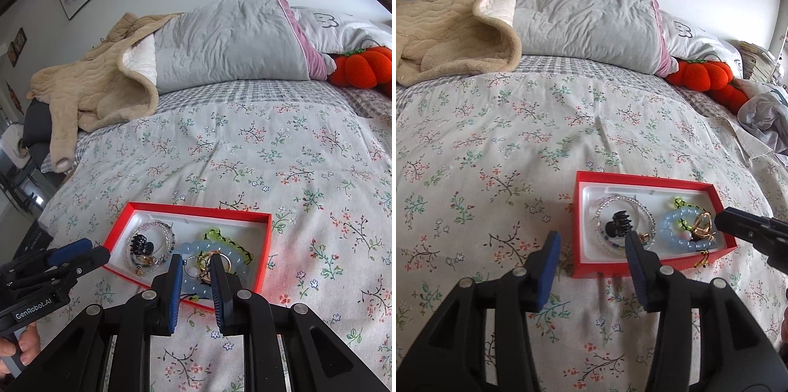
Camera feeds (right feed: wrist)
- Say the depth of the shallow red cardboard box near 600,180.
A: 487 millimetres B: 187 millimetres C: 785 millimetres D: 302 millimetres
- B
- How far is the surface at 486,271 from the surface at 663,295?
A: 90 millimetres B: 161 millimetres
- B
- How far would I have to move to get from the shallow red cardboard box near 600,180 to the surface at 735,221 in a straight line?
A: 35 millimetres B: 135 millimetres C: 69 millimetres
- B
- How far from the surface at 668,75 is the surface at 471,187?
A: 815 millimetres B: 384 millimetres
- A
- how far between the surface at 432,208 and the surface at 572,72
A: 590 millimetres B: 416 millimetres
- B
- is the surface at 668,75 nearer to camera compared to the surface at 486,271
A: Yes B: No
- B
